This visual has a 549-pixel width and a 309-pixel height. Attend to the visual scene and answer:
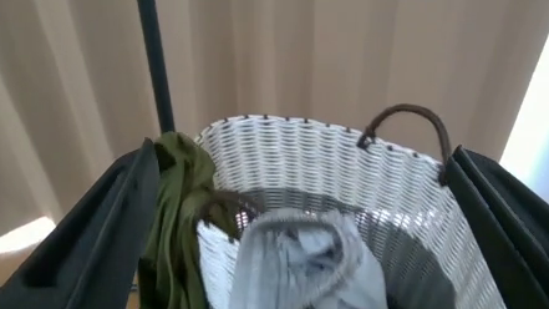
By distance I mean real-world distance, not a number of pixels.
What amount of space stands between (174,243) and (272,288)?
16.8 cm

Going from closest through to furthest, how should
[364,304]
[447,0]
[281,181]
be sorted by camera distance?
[364,304]
[281,181]
[447,0]

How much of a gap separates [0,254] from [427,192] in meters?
0.97

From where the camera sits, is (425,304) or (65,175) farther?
(65,175)

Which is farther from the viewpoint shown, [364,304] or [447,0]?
[447,0]

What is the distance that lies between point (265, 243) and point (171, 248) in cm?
16.6

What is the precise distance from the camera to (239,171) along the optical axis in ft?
2.31

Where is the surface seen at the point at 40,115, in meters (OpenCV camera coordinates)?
(-0.504, -0.084, 0.874)

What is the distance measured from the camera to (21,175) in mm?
951

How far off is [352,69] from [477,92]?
309 millimetres

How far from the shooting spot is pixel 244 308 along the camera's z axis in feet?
1.10

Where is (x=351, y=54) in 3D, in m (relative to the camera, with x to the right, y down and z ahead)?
(0.172, -0.221, 0.907)

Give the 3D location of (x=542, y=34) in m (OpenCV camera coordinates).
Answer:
(0.554, -0.248, 0.838)

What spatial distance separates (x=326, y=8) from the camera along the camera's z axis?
84.4 centimetres

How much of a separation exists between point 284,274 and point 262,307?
3.3 cm

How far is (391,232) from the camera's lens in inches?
24.70

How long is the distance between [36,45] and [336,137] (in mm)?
614

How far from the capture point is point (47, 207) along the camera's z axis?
1005mm

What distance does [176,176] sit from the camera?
0.45 metres

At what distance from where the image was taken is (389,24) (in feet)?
2.90

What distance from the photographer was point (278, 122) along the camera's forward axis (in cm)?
65.7

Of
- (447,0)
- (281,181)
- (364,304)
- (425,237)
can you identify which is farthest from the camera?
(447,0)
